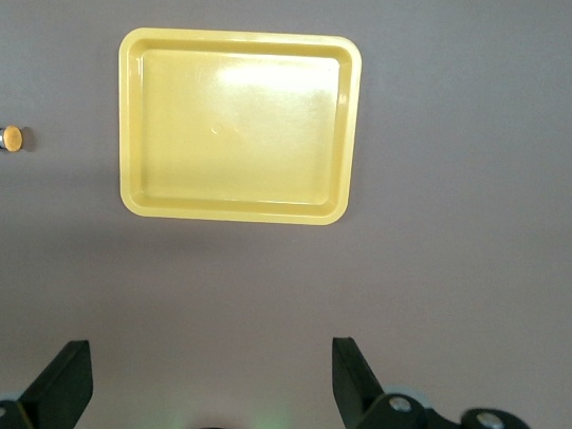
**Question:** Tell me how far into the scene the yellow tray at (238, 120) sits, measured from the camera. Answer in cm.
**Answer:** 59.9

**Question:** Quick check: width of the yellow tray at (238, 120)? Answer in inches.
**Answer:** 13.0

